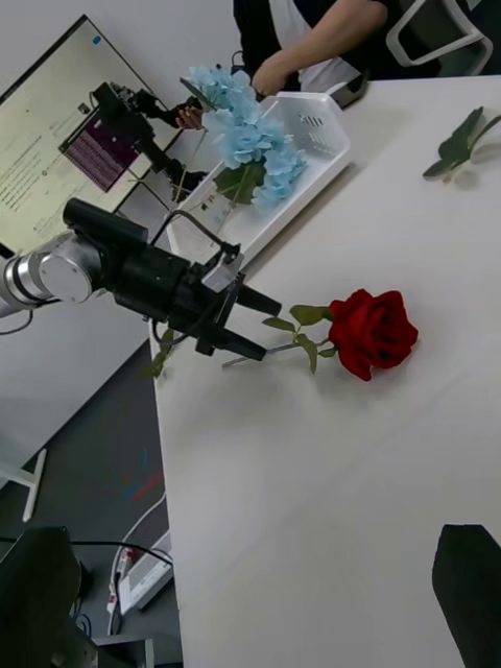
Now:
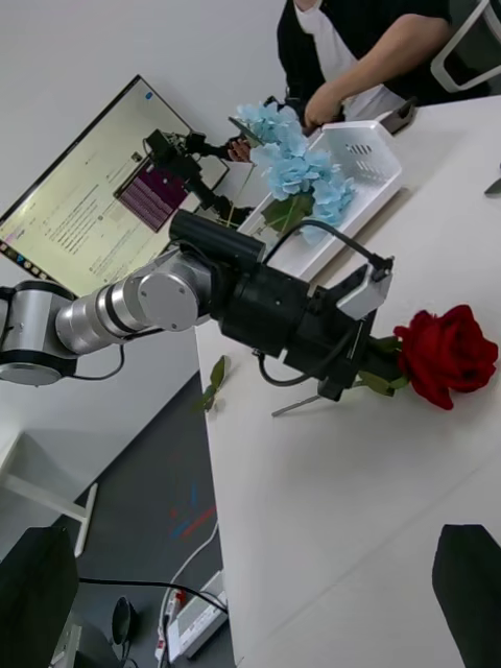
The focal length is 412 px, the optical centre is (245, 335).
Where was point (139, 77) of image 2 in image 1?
[85, 18]
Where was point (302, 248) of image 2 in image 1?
[252, 219]
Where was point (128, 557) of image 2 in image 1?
[79, 520]
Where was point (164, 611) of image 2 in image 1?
[115, 568]
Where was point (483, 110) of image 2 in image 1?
[429, 91]
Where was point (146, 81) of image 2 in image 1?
[93, 23]
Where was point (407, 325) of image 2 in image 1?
[345, 300]
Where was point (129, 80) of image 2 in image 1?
[75, 21]
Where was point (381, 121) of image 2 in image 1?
[332, 94]
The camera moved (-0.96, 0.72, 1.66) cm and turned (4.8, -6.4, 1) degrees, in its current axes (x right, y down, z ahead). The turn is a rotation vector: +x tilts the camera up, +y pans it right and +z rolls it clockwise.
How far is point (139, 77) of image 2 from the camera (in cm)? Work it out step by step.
Same point in image 1: (85, 18)
Lens distortion: too large to triangulate
Estimated depth ≈ 208.4 cm
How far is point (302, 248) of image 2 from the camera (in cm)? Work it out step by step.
Same point in image 1: (252, 219)
Lens distortion: small
Without the rotation = (252, 219) rotated by (-4.8, 6.4, -1) degrees = (296, 254)
Shift in x = 296 - 302 = -6 px, too small to triangulate
Estimated depth ≈ 85.8 cm
